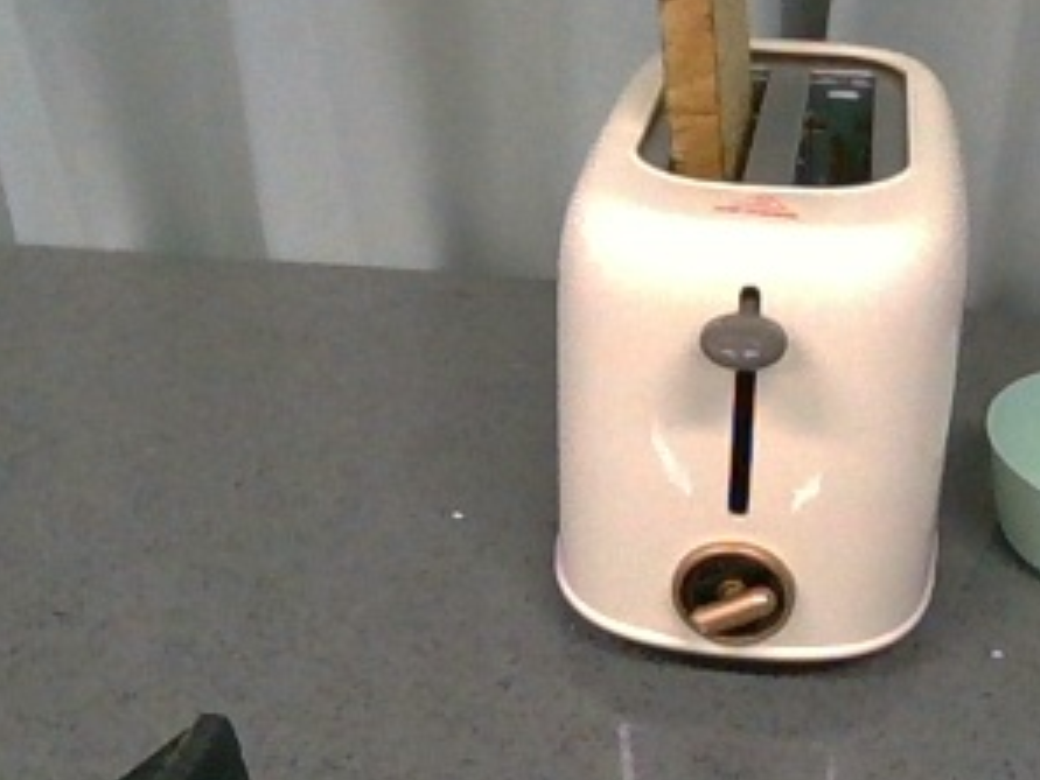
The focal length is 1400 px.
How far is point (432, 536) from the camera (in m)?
0.551
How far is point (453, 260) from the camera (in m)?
0.773
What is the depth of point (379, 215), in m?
0.751
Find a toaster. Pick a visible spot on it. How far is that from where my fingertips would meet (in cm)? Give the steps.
Where the fingertips would meet: pixel (790, 776), depth ≈ 10.2 cm
Toaster: pixel (758, 323), depth ≈ 39.2 cm
Ahead = object depth - fingertip depth = 39.2 - 10.2 = 29.0 cm
Right of the fingertips ≈ 1.6 cm
Down from the fingertips ≈ -6.6 cm
Total distance = √(ahead² + right² + down²) = √(29.0² + 1.6² + (-6.6)²) = 29.8 cm
